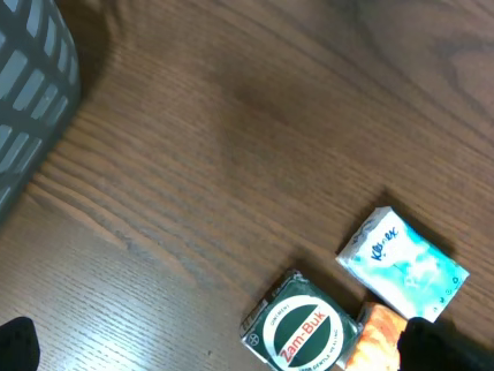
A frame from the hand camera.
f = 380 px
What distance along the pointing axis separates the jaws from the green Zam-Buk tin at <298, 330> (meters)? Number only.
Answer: 0.126
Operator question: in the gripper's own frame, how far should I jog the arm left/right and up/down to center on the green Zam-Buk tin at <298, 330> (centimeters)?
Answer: right: 5.8 / down: 11.9
